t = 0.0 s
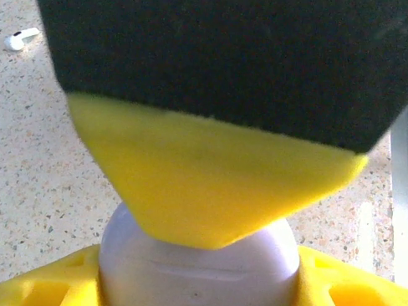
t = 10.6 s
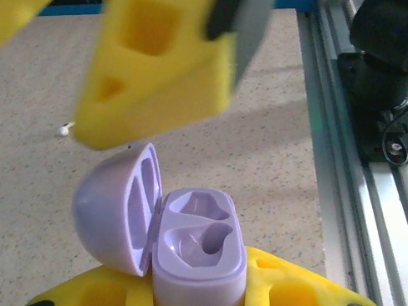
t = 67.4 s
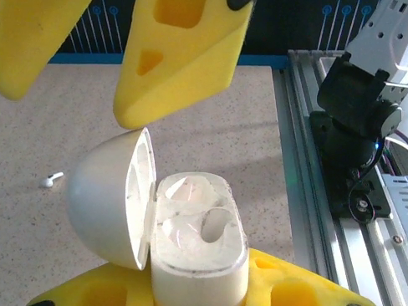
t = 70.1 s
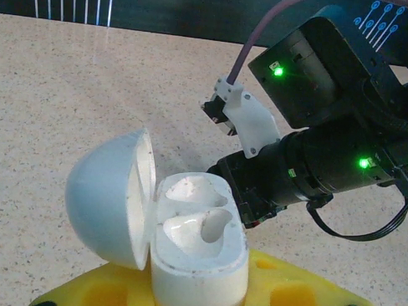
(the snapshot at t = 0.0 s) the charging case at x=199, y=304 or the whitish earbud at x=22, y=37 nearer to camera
the charging case
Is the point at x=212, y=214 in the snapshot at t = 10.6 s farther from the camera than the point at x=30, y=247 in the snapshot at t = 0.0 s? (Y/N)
N
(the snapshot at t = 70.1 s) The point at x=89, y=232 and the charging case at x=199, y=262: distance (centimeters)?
2.1cm
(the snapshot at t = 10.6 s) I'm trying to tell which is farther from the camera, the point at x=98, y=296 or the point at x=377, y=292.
the point at x=377, y=292
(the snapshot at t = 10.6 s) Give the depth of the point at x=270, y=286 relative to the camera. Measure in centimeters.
6.7cm
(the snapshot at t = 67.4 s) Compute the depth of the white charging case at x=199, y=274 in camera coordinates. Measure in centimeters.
5.8cm
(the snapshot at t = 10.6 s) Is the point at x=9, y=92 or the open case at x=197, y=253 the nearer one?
the open case at x=197, y=253
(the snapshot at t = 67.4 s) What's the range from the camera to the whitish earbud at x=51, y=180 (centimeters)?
44.5cm
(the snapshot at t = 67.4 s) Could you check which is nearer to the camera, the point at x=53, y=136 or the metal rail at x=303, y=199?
the metal rail at x=303, y=199
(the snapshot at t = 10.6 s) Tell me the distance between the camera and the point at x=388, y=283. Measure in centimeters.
29.1cm
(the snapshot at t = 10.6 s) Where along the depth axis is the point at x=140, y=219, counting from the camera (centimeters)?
7.2cm
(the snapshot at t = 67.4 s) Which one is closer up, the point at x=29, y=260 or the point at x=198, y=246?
the point at x=198, y=246
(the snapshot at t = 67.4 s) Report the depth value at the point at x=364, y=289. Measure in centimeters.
34.1cm
